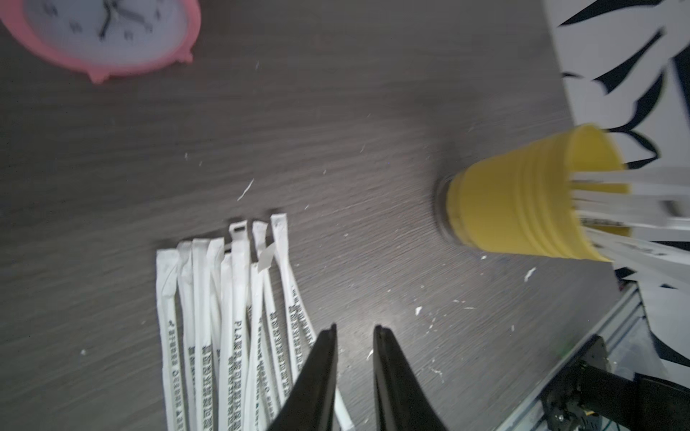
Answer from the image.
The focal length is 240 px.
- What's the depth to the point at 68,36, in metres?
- Roughly 0.157 metres
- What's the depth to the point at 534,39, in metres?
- Roughly 0.490 metres
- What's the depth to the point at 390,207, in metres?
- Roughly 0.298 metres
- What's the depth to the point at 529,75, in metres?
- Roughly 0.468 metres
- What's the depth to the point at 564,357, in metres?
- Roughly 0.416 metres
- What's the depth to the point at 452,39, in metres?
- Roughly 0.384 metres
